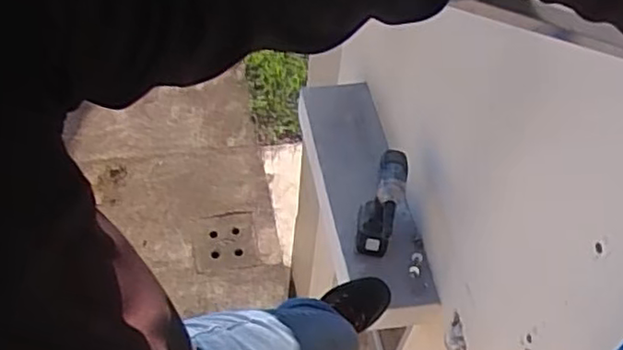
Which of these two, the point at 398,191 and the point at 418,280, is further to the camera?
the point at 418,280

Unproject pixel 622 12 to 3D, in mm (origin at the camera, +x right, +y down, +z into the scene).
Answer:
(129, -67, 272)

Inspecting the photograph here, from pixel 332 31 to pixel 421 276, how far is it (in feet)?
4.25

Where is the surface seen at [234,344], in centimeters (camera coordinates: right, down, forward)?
(-8.2, 18.1, 70.1)

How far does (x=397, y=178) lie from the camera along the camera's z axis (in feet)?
4.50

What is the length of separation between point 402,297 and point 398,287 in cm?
2.6

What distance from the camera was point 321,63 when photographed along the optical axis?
6.013 feet

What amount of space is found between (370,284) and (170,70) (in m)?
1.25

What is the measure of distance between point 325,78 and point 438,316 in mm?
740

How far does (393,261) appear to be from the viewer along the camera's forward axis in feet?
5.04

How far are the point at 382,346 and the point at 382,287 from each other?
0.88 metres

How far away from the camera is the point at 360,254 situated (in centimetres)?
155.0

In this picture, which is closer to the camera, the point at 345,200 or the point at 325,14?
the point at 325,14

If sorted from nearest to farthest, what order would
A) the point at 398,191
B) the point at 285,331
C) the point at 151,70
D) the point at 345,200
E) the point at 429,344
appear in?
the point at 151,70, the point at 285,331, the point at 398,191, the point at 345,200, the point at 429,344

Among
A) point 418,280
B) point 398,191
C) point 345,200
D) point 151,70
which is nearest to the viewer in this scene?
point 151,70

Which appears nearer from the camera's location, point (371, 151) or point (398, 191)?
point (398, 191)

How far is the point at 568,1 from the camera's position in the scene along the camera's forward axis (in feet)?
0.93

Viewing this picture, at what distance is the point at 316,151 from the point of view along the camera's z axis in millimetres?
1792

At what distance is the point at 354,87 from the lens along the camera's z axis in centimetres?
182.1

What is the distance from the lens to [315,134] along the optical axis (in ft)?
5.99

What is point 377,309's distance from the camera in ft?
4.67

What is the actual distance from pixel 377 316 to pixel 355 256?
0.18 meters

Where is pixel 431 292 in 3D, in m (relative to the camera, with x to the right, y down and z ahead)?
(0.276, 0.269, 1.507)
